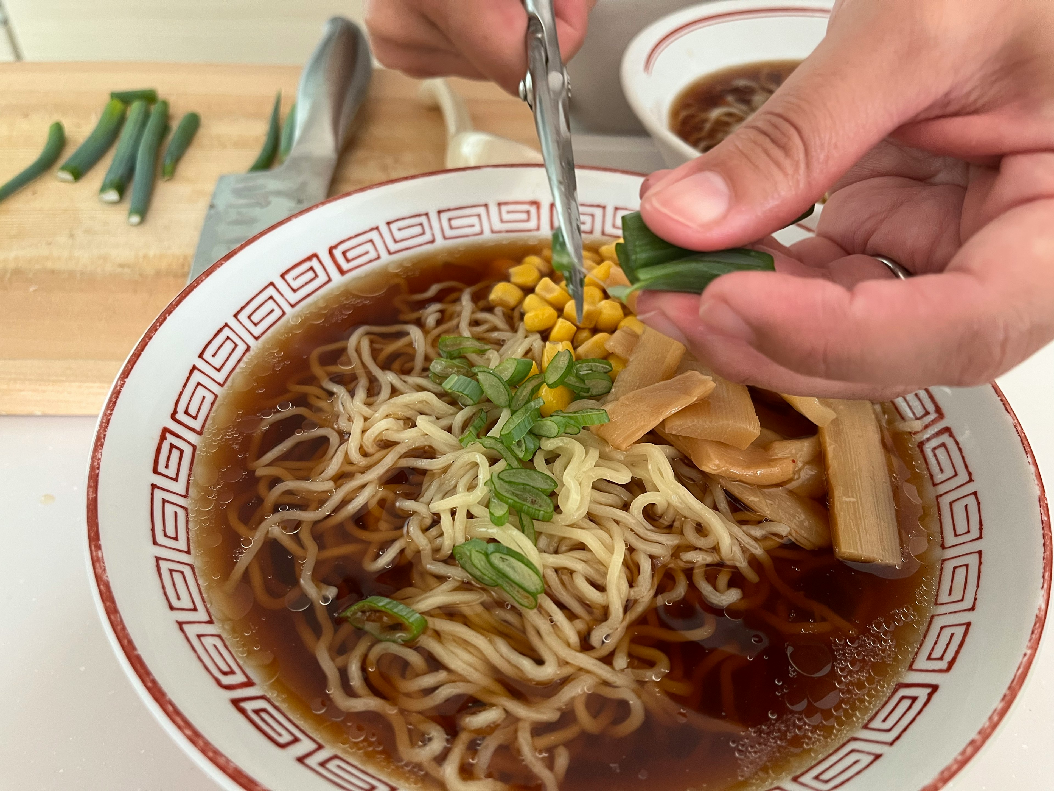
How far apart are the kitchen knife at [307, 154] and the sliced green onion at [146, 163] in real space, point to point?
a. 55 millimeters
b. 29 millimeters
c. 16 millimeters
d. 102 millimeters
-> d. 102 millimeters
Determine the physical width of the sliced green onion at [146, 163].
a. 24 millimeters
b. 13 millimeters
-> b. 13 millimeters
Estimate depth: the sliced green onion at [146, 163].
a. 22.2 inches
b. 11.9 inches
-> a. 22.2 inches
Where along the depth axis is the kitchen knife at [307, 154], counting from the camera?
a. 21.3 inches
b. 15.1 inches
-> a. 21.3 inches
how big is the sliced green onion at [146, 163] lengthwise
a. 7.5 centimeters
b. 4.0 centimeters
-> a. 7.5 centimeters
